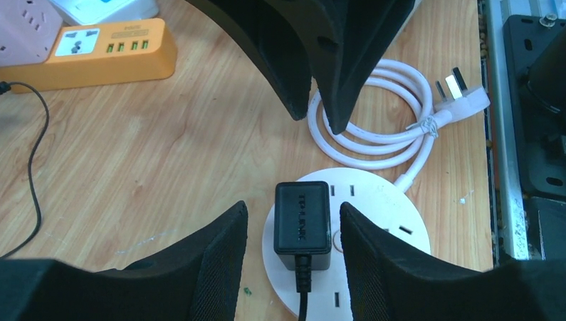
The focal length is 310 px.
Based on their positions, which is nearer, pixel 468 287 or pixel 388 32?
pixel 468 287

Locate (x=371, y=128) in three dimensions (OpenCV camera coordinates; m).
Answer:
(0.074, -0.026, 0.255)

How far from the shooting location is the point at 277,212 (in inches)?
5.28

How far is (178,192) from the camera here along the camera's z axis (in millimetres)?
238

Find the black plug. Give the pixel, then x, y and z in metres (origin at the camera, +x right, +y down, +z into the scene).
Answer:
(302,225), at (0.008, 0.028, 0.131)

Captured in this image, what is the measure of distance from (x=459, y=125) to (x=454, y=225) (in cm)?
8.9

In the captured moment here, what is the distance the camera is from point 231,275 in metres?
0.112

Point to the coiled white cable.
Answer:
(375, 164)

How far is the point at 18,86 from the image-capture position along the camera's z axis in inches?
11.66

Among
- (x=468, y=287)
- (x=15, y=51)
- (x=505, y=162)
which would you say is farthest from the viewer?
(x=15, y=51)

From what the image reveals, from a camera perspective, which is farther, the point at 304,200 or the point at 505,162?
the point at 505,162

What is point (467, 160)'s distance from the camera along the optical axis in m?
0.234

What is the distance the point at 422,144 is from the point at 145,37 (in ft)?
0.844

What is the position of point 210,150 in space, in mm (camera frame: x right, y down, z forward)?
(-60, -8, 256)

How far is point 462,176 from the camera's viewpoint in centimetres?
22.8

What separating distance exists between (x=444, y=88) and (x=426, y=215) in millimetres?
118

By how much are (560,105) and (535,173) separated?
0.202ft

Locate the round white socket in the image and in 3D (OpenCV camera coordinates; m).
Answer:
(385, 207), at (0.064, 0.030, 0.190)

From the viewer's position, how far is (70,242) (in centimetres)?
22.4

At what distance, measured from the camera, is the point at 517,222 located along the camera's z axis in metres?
0.209
